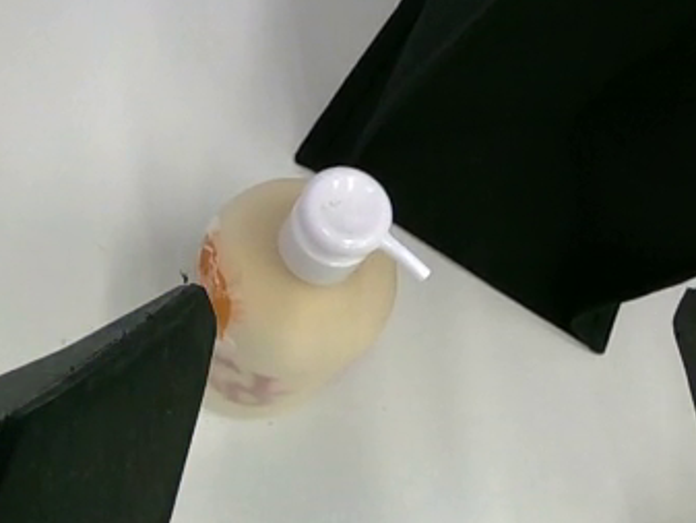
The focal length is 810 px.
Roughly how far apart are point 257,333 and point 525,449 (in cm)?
20.1

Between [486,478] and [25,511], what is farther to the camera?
[486,478]

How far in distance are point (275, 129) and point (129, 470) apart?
351 millimetres

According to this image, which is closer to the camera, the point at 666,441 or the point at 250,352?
the point at 250,352

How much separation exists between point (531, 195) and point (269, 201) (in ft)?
0.635

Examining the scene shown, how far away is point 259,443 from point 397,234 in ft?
0.443

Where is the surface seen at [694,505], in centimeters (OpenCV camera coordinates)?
(19.8, 14.0, 44.6)

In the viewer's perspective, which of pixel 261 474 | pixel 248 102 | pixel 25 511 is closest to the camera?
pixel 25 511

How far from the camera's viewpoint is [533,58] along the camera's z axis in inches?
13.28

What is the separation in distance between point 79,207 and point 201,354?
0.282 metres

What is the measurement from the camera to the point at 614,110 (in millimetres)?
369

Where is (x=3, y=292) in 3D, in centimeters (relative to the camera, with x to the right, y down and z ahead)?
(-15.2, 1.3, 38.3)

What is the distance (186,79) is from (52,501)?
1.233 ft

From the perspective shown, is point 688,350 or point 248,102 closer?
point 688,350

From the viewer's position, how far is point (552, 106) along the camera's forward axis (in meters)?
0.376

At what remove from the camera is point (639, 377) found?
1.529ft

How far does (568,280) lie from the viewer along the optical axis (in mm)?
460

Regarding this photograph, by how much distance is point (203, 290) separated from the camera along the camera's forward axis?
0.150 m

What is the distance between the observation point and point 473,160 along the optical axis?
42.5 cm

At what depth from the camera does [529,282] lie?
0.460 m

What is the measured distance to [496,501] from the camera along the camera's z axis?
0.415 metres

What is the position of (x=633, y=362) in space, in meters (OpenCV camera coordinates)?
(0.170, 0.061, 0.468)

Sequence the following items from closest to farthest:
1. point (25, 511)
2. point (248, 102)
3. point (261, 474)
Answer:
point (25, 511) → point (261, 474) → point (248, 102)
